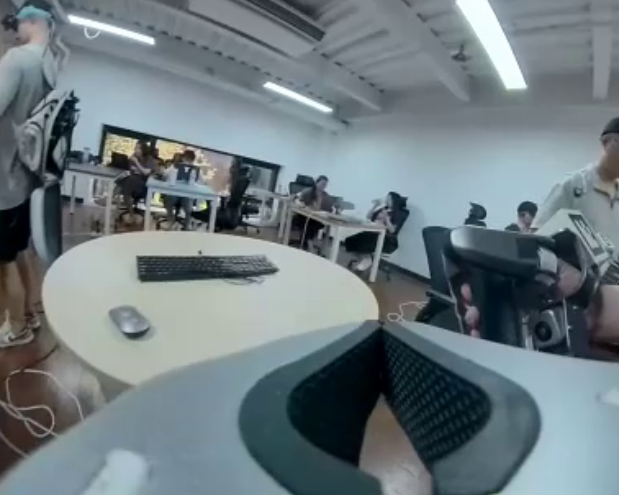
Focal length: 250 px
larger camera distance point (497, 223) or point (447, 217) ... point (447, 217)
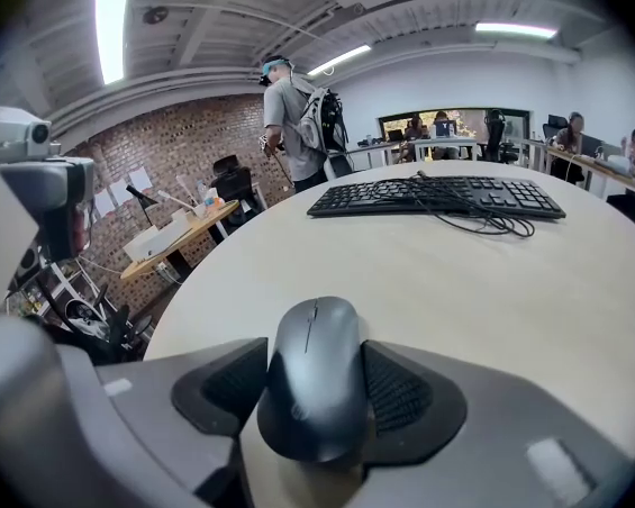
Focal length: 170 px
larger camera distance the black keyboard at (438, 197) or the backpack at (323, 115) ... the backpack
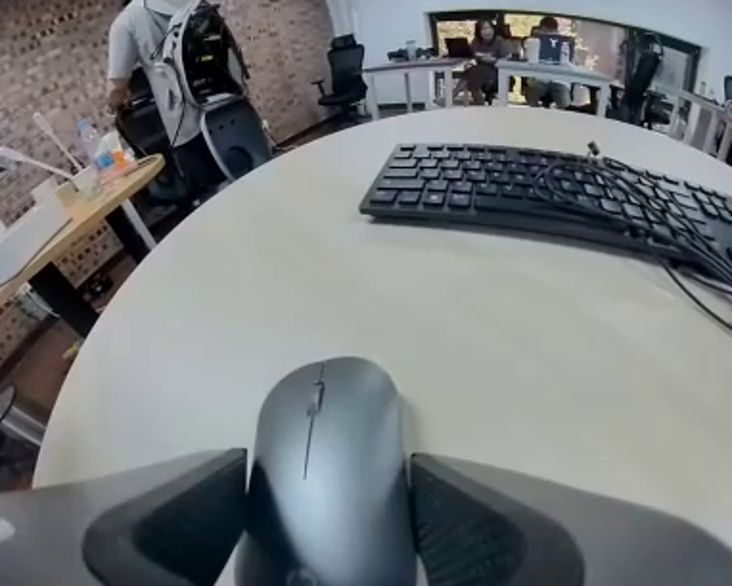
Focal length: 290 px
larger camera distance the black keyboard at (583, 213) or point (529, 472) ... the black keyboard at (583, 213)
